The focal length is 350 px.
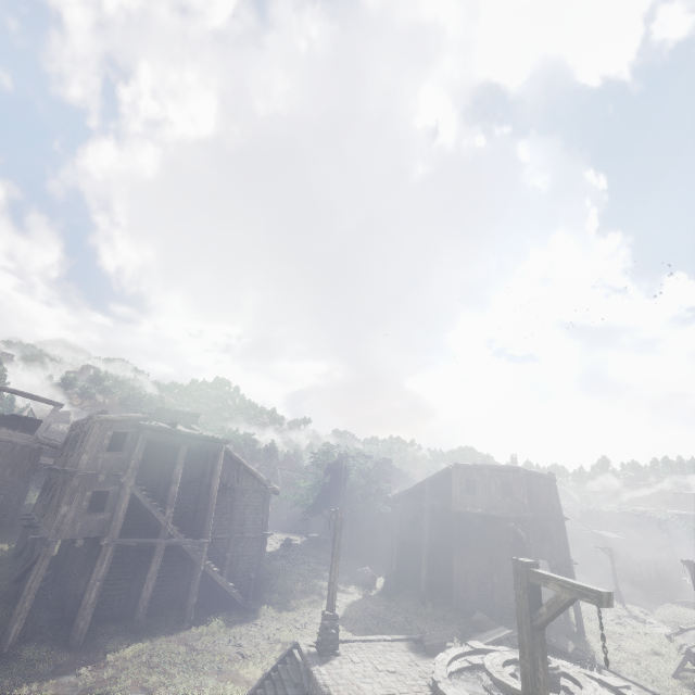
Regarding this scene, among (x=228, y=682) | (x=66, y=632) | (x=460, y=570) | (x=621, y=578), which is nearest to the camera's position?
(x=228, y=682)

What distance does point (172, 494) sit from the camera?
61.4 feet

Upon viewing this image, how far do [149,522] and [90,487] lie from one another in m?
4.54

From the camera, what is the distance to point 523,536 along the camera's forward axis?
57.3 ft

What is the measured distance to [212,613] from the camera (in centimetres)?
1959

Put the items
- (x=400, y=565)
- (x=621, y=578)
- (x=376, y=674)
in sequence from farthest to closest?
(x=621, y=578)
(x=400, y=565)
(x=376, y=674)

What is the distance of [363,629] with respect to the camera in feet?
63.8

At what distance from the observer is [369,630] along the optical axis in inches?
763

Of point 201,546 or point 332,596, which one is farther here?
point 201,546

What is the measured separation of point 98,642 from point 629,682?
2145 cm

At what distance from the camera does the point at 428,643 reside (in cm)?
1369

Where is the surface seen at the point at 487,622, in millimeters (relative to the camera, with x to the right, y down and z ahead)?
(8119, 16017, 20219)

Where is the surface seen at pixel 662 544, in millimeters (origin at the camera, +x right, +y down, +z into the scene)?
(51830, 32383, 57094)

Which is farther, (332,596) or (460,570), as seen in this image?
(460,570)

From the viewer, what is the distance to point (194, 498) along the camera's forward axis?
21531mm

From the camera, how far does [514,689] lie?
368 inches

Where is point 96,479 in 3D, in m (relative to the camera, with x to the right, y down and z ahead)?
(-12.17, 6.39, 16.83)

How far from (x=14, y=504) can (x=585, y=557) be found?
62.1m

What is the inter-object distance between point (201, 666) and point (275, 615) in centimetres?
697

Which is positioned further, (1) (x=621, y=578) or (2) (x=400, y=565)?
(1) (x=621, y=578)

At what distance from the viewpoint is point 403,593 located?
26281 mm

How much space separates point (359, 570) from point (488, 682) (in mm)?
19024

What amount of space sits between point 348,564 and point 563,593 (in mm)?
33760
